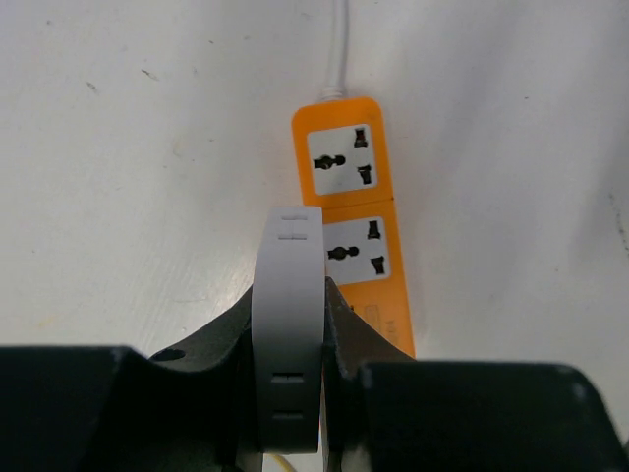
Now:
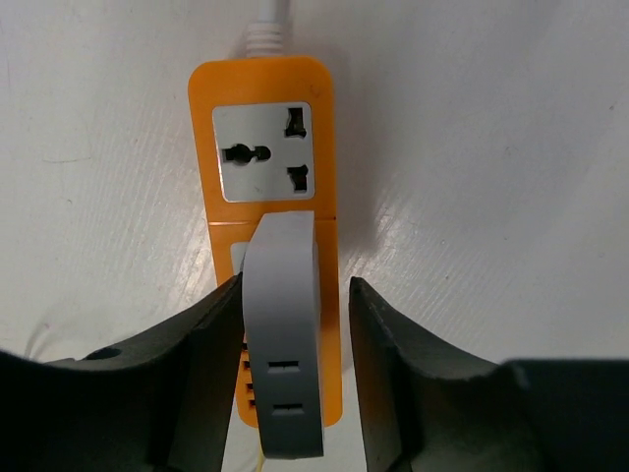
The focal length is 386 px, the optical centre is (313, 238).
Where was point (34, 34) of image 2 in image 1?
[184, 224]
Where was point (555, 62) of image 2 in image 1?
[513, 241]
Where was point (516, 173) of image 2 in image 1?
[498, 311]
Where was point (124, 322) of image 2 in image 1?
hidden
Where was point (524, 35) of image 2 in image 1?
[490, 226]
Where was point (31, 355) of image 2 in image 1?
hidden
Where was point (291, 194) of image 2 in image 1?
moved
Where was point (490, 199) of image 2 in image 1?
[482, 328]
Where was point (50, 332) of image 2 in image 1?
hidden
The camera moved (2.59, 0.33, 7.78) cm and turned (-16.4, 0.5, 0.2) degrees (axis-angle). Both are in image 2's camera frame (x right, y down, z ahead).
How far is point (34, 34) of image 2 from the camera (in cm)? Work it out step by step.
In image 1: (184, 224)
Lens distortion: small
With the camera's turn undone = (184, 224) rotated by (16.4, -0.5, -0.2) degrees = (173, 109)
Disparity in x = 173 - 34 = 139 px
Pixels from centre = 173 - 313 = -140 px
Depth = (focal length · move right - pixels from centre · move ahead) / disparity = (386 · 2.59 - (-140) · 7.78) / 139 = (999.74 - (-1089.2)) / 139 = 2088.94 / 139 = 15.0 cm
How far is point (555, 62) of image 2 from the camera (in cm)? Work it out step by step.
In image 1: (513, 241)
Lens distortion: small
With the camera's turn undone = (513, 241) rotated by (16.4, -0.5, -0.2) degrees = (516, 127)
Disparity in y = 127 - 62 = 65 px
Pixels from centre = 127 - 238 = -111 px
Depth = (focal length · move down - pixels from centre · move ahead) / disparity = (386 · 0.33 - (-111) · 7.78) / 65 = (127.38 - (-863.58)) / 65 = 990.96 / 65 = 15.2 cm
